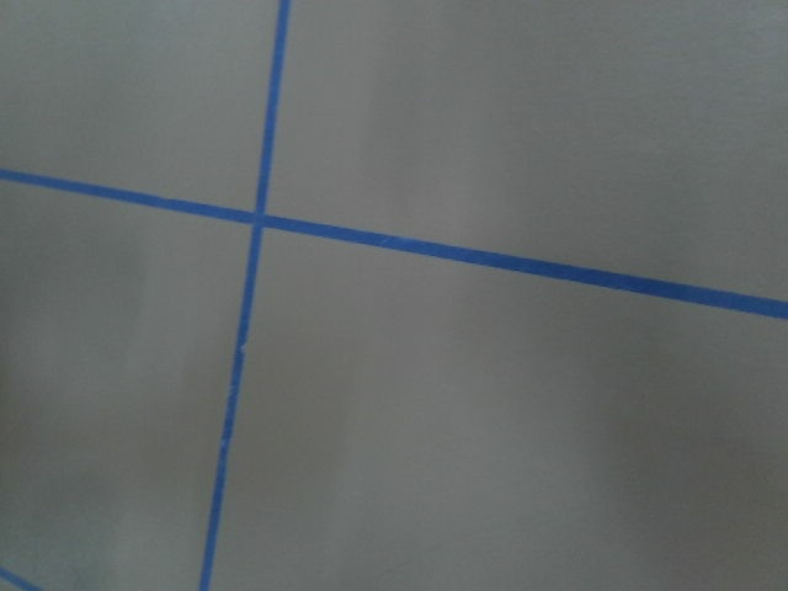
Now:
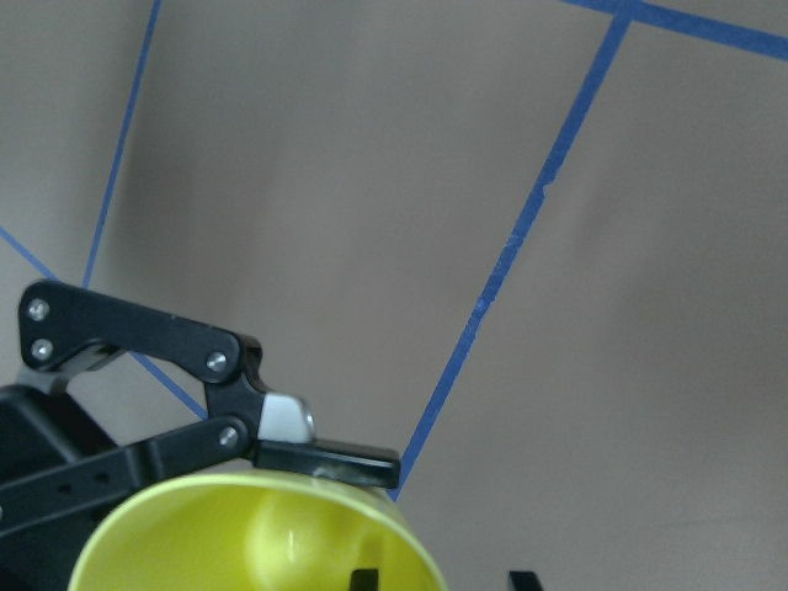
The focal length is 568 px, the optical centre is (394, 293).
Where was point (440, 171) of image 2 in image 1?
[171, 349]
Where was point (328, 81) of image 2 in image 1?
[79, 294]
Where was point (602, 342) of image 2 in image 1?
[303, 452]
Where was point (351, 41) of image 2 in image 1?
[90, 262]
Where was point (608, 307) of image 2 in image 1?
[299, 425]
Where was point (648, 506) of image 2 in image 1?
[360, 566]
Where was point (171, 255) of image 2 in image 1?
out of view
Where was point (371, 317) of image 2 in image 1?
[148, 472]
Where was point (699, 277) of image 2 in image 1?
[345, 392]
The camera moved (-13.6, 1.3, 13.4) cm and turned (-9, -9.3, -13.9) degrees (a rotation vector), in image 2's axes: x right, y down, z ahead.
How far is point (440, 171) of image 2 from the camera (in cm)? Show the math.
In image 1: (171, 349)
Lens distortion: small
Without the rotation = (171, 349) rotated by (9, 9.3, 13.9) degrees = (275, 218)
Shift in x = 275 − 440 = -165 px
Pixels from centre = 275 − 394 = -119 px
Depth = (focal length × move right − pixels from centre × move ahead) / shift = (568 × (-13.6) − (-119) × 13.4) / (-165) = (-7724.8 − (-1594.6)) / (-165) = -6130.2 / (-165) = 37.2 cm
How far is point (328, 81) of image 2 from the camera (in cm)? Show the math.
In image 1: (79, 294)
Lens distortion: small
Without the rotation = (79, 294) rotated by (9, 9.3, 13.9) degrees = (203, 146)
Shift in x = 203 − 328 = -125 px
Pixels from centre = 203 − 394 = -191 px
Depth = (focal length × move right − pixels from centre × move ahead) / shift = (568 × (-13.6) − (-191) × 13.4) / (-125) = (-7724.8 − (-2559.4)) / (-125) = -5165.4 / (-125) = 41.3 cm
